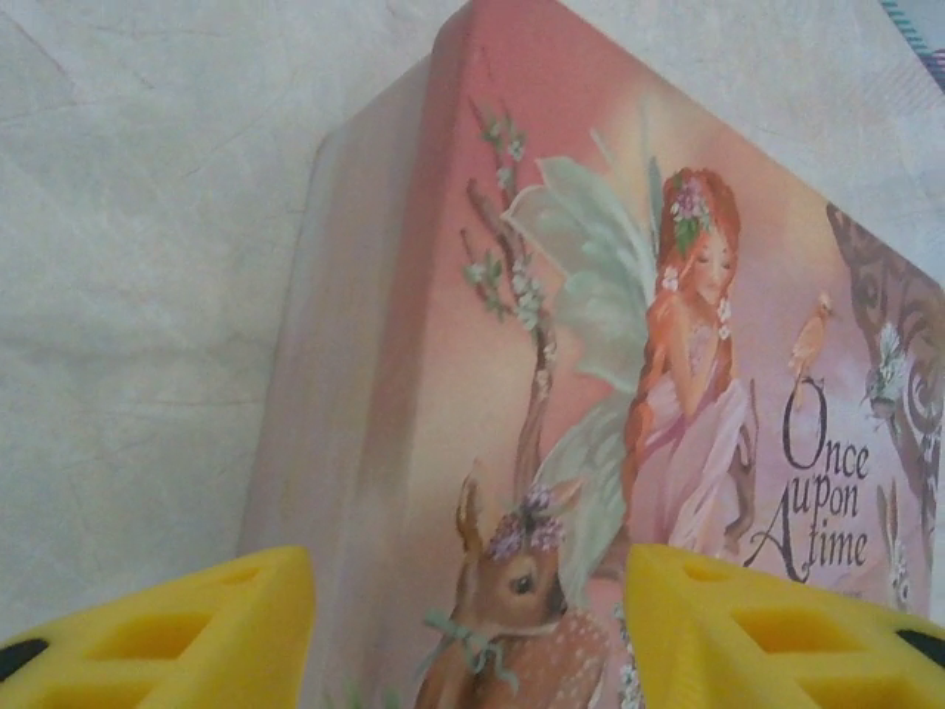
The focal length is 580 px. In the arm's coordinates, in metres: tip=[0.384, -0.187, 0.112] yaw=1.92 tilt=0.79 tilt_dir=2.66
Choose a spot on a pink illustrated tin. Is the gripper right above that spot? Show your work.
Pink illustrated tin: at (591, 296)
Spot straight below the gripper: (454, 569)
Gap right in the image ~ 0.032 m
Gap up in the image ~ 0.048 m
Image right, in the arm's axes = (cos(yaw), sin(yaw)) = (cos(1.92), sin(1.92)) = (-0.342, 0.940)
Image up, in the arm's axes = (-sin(yaw), cos(yaw)) = (-0.940, -0.342)
Move = gap right * image right + gap up * image up = 0.032 * (-0.342, 0.940) + 0.048 * (-0.940, -0.342) = (-0.056, 0.014) m
New position = tip + move = (0.384, -0.187) + (-0.056, 0.014) = (0.328, -0.173) m
Distance to move = sqrt((-0.056)**2 + 0.014**2) = 0.058 m
Lined up (within 0.02 m)? 0.058 >= 0.02, so no
